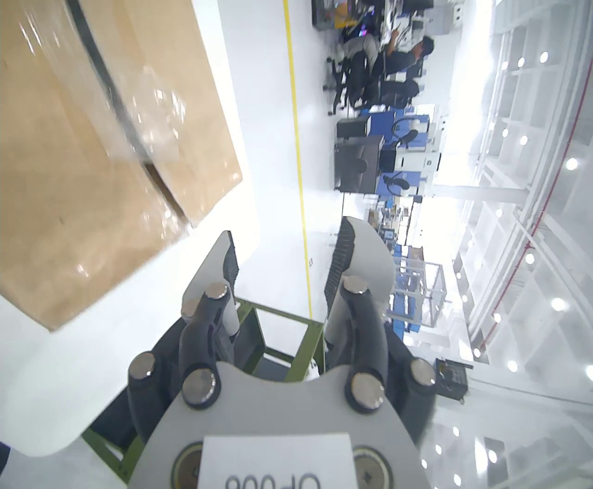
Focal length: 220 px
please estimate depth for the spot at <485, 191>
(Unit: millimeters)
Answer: 4461 mm.
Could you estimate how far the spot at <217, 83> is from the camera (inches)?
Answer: 17.9 in.
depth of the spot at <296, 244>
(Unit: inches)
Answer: 109.3 in.
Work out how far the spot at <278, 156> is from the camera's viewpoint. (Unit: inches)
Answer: 81.5 in.
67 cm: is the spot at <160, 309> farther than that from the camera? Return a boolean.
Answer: False
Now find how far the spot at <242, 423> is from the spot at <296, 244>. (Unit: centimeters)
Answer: 273.0 cm.
